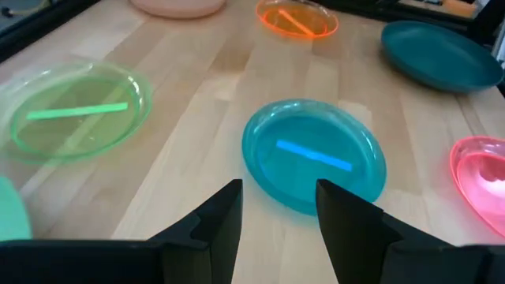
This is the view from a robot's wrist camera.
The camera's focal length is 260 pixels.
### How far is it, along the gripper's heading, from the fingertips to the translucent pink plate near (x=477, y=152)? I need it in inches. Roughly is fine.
8 inches

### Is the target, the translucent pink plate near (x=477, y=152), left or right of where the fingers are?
Right

